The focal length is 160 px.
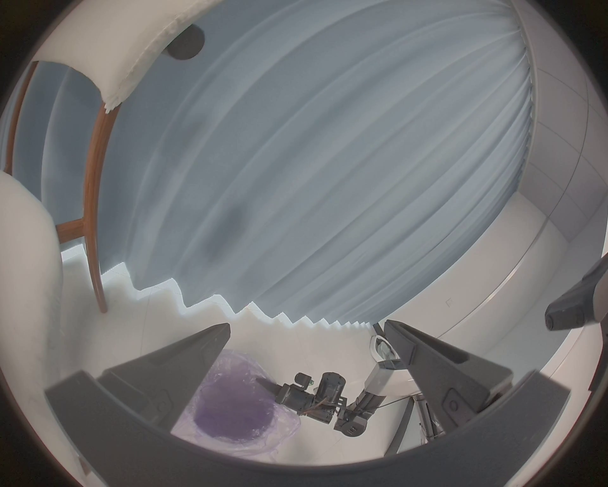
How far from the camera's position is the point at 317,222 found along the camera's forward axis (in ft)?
1.718

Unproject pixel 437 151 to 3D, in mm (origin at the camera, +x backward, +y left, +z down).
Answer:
(-443, -486, -334)

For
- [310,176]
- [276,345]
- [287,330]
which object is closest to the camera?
[310,176]

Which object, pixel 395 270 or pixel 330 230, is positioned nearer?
pixel 330 230

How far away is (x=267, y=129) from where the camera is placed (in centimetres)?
32.0

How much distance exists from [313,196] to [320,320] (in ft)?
3.434

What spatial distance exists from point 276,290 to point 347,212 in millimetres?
500

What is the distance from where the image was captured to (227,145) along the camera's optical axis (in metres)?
0.283

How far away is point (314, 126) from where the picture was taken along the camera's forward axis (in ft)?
1.060

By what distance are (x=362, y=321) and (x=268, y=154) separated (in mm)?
1742

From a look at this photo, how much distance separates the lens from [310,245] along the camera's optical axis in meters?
0.544

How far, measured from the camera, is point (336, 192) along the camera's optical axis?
1.599ft

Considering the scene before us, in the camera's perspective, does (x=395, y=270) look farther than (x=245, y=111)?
Yes

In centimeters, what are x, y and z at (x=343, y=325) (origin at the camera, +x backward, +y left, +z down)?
(-141.1, -37.1, 76.2)

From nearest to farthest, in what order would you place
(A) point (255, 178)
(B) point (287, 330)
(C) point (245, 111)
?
(C) point (245, 111)
(A) point (255, 178)
(B) point (287, 330)

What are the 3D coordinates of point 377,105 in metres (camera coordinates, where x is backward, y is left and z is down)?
(-0.271, -0.160, -0.298)

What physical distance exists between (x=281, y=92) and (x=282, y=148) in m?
0.127

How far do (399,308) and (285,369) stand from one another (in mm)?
1719

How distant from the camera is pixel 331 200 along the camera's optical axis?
19.61 inches

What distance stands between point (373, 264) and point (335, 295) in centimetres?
25.7

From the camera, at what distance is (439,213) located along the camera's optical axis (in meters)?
0.663

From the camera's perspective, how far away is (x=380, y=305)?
1.367m

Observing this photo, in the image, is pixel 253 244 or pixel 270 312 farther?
pixel 270 312
